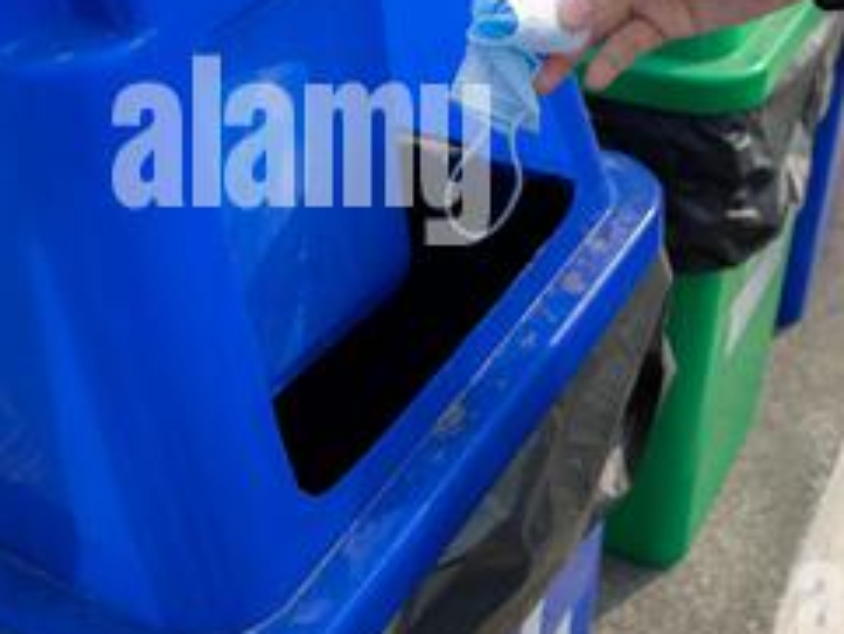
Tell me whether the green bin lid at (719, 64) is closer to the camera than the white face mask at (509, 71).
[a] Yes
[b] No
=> [b]
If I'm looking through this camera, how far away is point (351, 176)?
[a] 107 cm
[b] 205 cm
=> [a]
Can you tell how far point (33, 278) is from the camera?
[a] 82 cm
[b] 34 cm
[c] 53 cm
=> [a]
